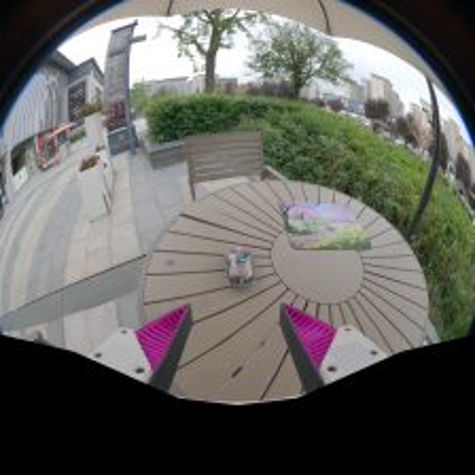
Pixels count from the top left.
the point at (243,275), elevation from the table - 26 mm.
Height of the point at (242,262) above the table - 28 mm.
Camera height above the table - 320 mm.
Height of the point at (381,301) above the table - 0 mm.
